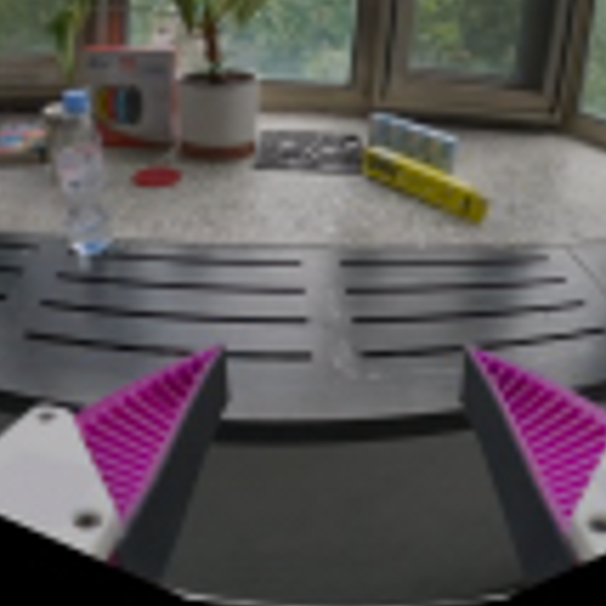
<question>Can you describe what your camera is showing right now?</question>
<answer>My gripper's two magenta-ribbed fingers are open in front of a dark slotted ledge and a speckled windowsill holding a plastic bottle, a potted plant, a yellow box and a few other items.</answer>
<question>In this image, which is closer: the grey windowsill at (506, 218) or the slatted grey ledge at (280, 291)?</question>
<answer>Going with the slatted grey ledge.</answer>
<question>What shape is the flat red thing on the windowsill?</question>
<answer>Round, like a disc.</answer>
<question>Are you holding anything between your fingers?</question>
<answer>No, there is nothing between my fingers.</answer>
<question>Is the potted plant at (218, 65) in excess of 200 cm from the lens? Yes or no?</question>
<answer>no</answer>
